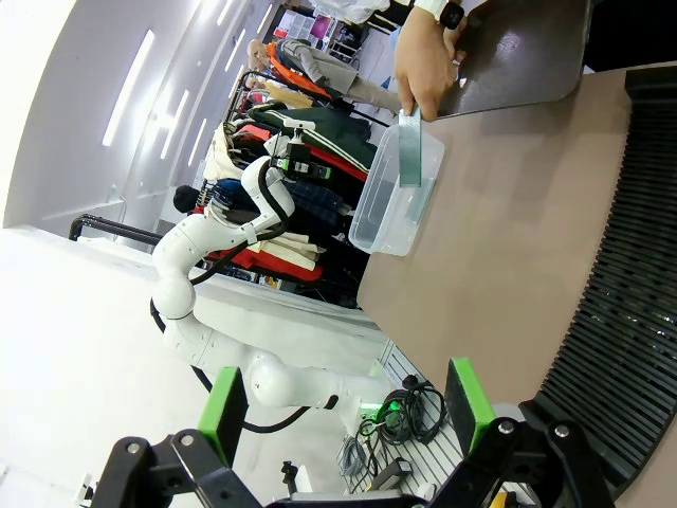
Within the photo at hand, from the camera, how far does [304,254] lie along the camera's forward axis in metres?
1.988

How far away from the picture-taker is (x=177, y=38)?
2.856 meters

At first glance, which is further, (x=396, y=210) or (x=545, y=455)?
(x=396, y=210)

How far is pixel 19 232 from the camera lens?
1.359m

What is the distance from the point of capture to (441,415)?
82.4cm

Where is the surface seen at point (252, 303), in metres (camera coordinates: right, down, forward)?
(-0.426, 0.204, 1.836)

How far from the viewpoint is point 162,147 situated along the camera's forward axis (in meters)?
3.698

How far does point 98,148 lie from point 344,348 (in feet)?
7.285

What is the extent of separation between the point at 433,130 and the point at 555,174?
0.502m

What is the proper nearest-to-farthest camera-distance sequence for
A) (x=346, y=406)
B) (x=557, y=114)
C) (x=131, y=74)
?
(x=557, y=114)
(x=346, y=406)
(x=131, y=74)

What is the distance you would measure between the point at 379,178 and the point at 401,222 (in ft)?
0.652

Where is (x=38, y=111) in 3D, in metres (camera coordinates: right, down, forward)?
(-1.610, -0.802, 1.476)

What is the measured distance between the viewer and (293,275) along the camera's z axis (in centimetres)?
207.8

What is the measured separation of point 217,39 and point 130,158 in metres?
2.076

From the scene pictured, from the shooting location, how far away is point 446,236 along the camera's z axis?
777 mm

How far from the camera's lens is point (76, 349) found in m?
1.349

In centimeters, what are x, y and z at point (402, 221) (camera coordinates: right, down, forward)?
(14.6, -9.2, 87.4)

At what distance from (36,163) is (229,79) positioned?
4.200 metres

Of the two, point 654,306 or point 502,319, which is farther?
point 502,319

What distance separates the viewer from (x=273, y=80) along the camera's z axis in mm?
2722

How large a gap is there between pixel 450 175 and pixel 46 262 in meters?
1.633

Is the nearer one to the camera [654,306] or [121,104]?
[654,306]

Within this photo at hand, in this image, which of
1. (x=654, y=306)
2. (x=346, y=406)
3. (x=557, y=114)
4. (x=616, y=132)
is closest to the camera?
(x=654, y=306)
